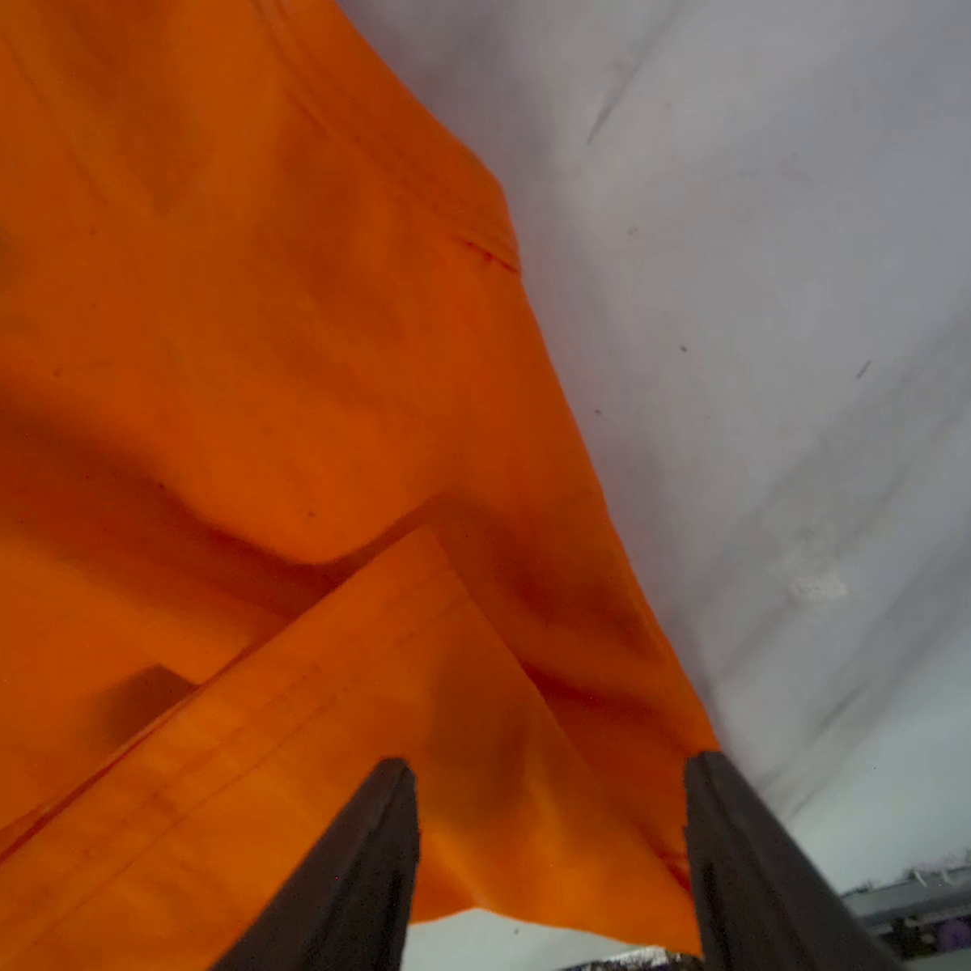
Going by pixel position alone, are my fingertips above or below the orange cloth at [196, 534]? Below.
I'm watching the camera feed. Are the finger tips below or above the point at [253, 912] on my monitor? Above.
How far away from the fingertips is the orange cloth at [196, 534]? 0.097 metres.
